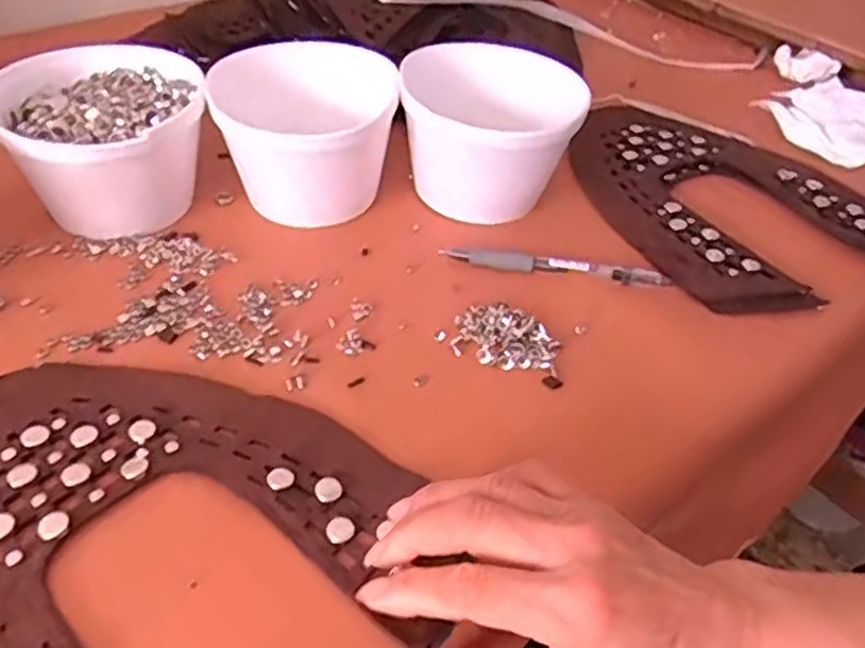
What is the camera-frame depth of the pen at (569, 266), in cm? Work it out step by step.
Edge pixels: (439, 252), (669, 279)
Real span across the line of sight ≈ 14.4 cm
Span in pixels = √((669 − 439)² + (279 − 252)²) = 232 px
Focal length ≈ 750 px
Depth = focal length × real span / span in pixels = 750 × 14.4 / 232 = 46.6 cm
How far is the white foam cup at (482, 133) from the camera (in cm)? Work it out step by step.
Edge pixels: (401, 103), (591, 103)
Real span across the line of sight ≈ 13.0 cm
Span in pixels = 591 − 401 = 190 px
Depth = focal length × real span / span in pixels = 750 × 13.0 / 190 = 51.3 cm
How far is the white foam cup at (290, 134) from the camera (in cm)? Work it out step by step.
Edge pixels: (205, 98), (399, 98)
Real span across the line of sight ≈ 12.8 cm
Span in pixels = 399 − 205 = 194 px
Depth = focal length × real span / span in pixels = 750 × 12.8 / 194 = 49.5 cm
